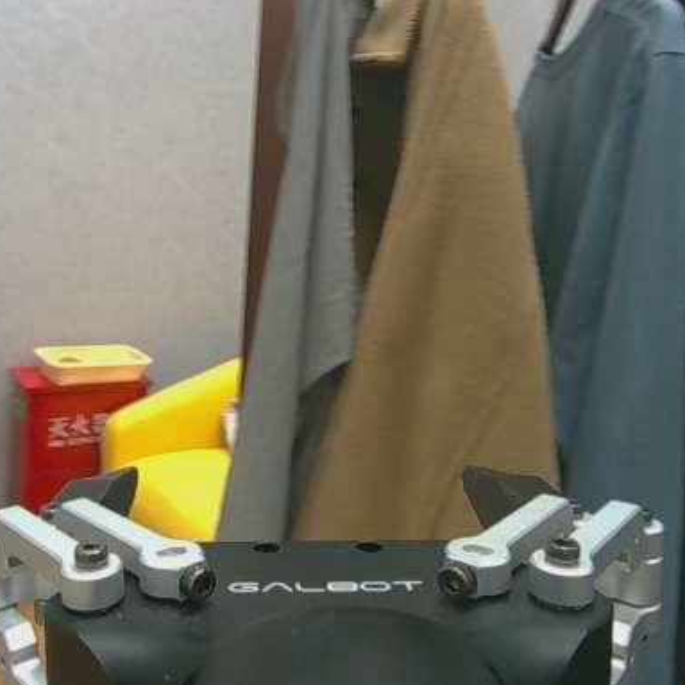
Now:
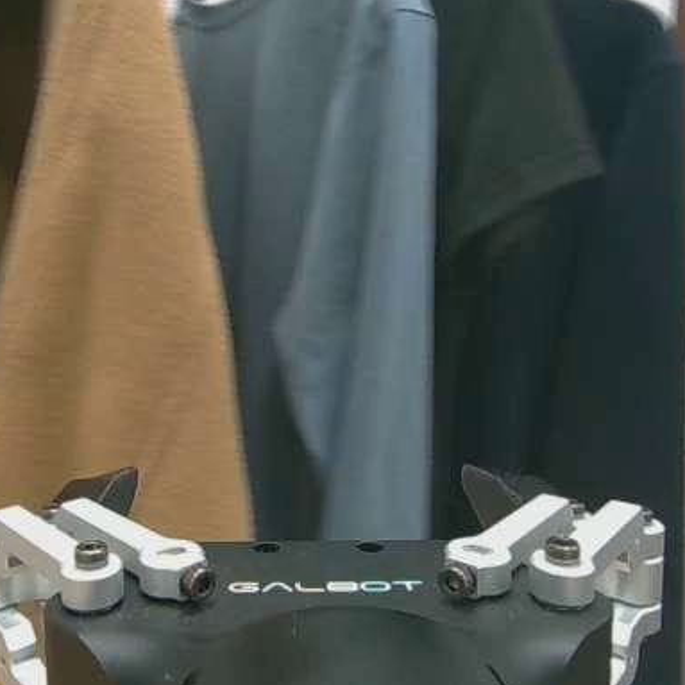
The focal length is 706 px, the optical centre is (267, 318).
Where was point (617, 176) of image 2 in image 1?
out of view
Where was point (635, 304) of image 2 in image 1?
out of view
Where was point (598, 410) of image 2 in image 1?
out of view
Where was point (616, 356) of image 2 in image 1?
out of view
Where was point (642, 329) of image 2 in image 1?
out of view
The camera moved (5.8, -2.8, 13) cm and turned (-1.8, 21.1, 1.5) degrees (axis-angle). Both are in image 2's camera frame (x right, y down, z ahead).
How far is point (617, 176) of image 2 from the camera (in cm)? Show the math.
In image 1: out of view, so can't triangulate
Estimated depth ≈ 52.1 cm
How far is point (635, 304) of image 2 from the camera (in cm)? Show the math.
In image 1: out of view, so can't triangulate
Estimated depth ≈ 50.4 cm
